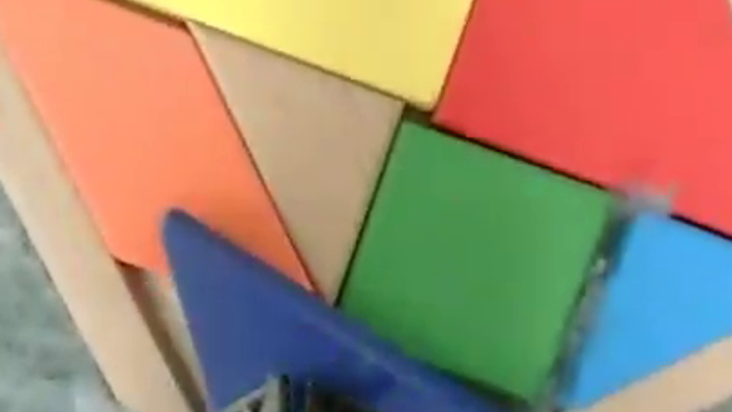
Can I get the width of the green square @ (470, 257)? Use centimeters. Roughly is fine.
About 4 cm, judging by the image.
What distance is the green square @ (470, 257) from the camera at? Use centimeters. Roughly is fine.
Somewhere near 13 cm.
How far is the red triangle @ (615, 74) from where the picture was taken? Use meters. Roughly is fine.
I'd say 0.12 m.
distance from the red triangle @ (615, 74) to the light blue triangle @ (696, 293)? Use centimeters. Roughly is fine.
Straight line: 4 cm.
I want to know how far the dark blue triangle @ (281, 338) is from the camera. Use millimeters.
The camera is 122 mm from the dark blue triangle @ (281, 338).
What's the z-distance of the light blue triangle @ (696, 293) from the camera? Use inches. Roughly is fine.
Close to 5 in.
